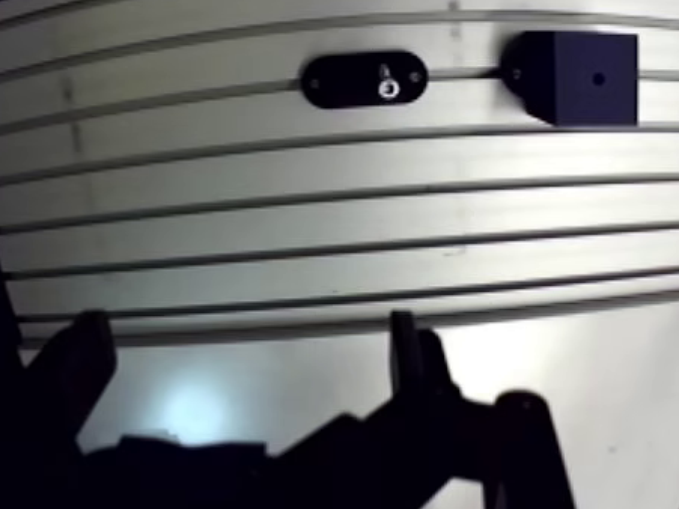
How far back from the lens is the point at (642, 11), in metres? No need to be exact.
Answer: around 0.44 metres
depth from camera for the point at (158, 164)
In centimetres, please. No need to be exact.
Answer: around 49 centimetres
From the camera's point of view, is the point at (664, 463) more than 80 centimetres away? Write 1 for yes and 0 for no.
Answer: 0
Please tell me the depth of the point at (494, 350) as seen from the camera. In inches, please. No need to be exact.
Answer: around 22 inches
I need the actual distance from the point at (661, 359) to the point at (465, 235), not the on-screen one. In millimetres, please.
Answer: around 275 millimetres
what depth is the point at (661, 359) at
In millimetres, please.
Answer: around 556 millimetres
